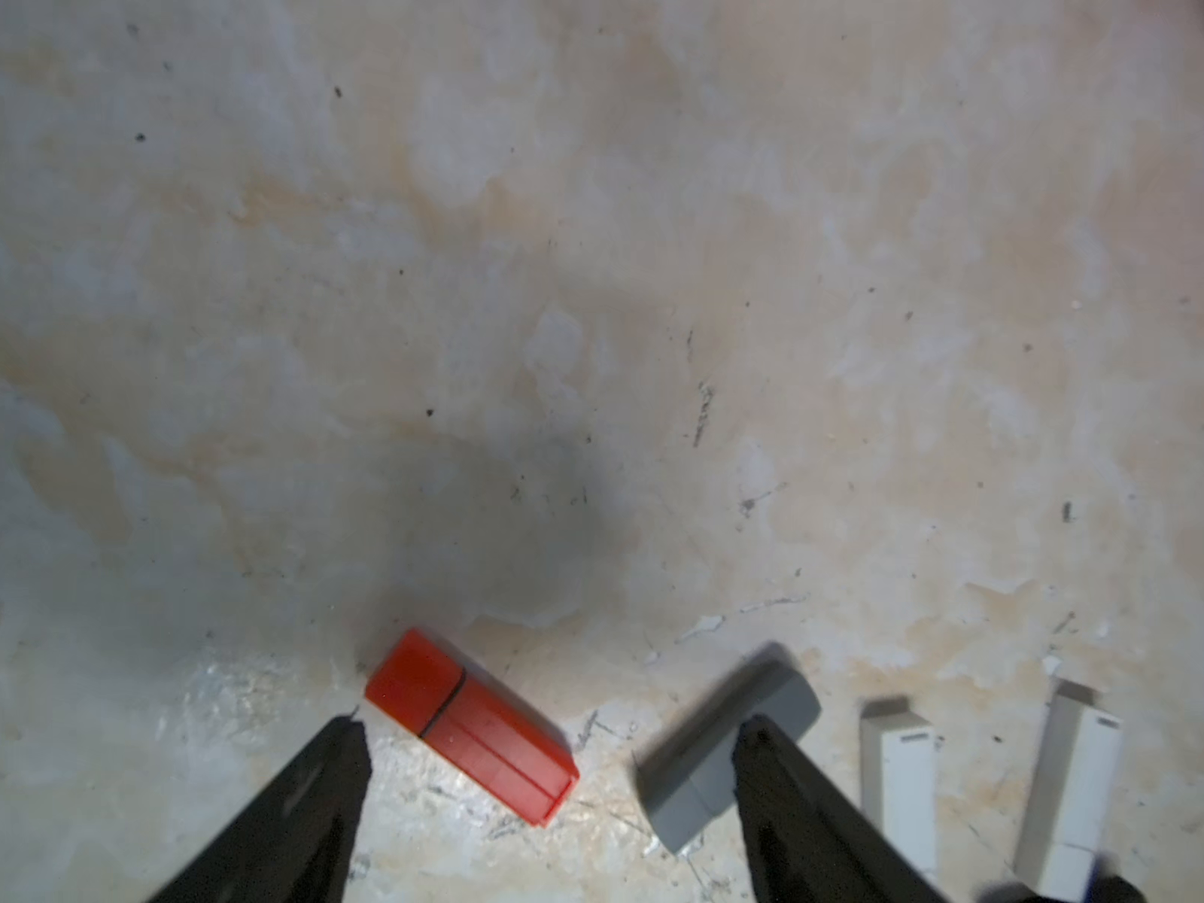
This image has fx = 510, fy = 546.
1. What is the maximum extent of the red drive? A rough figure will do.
54 millimeters
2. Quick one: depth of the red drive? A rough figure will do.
119 millimeters
